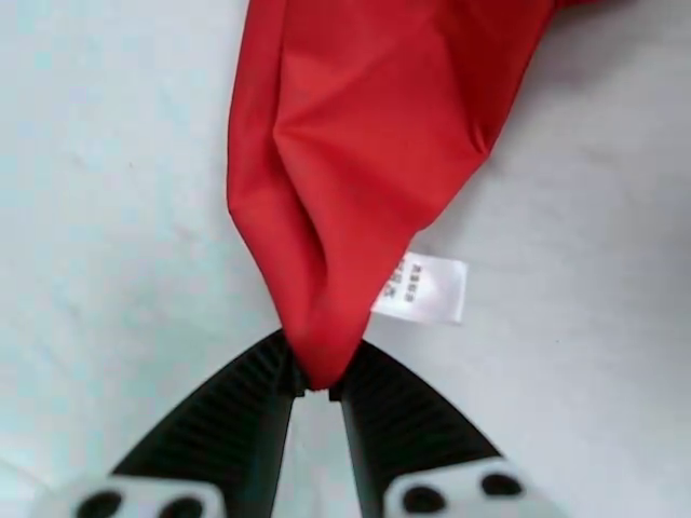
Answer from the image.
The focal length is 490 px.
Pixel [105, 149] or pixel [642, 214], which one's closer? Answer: Pixel [642, 214].
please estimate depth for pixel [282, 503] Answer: About 173 mm.
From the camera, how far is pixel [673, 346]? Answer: About 137 mm.
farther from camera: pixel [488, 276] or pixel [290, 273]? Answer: Pixel [488, 276].
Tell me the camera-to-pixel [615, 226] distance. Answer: About 140 mm.
